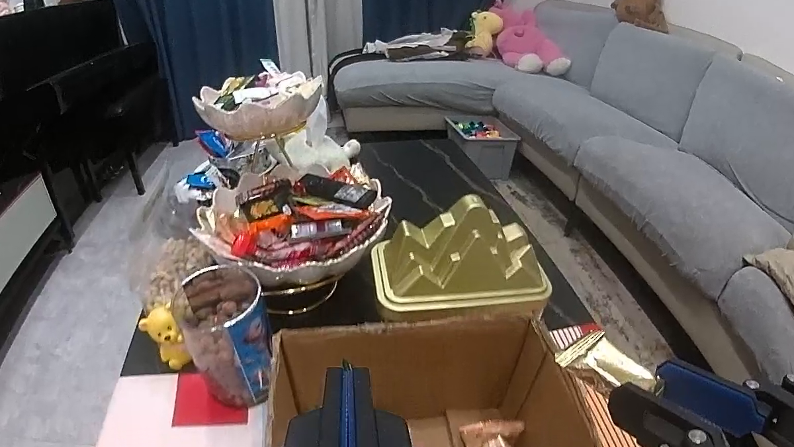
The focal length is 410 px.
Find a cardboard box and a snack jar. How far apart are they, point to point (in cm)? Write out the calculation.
Cardboard box: at (448, 374), depth ≈ 37.7 cm
Snack jar: at (223, 350), depth ≈ 38.8 cm
Gap in the image plane ≈ 22.1 cm
Depth gap = 38.8 − 37.7 = 1.1 cm
Straight-line distance = √(gap in the image plane² + depth gap²) = √(22.1² + 1.1²) = 22.1 cm
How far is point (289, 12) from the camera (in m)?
2.09
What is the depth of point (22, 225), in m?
1.15
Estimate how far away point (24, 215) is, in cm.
115.9
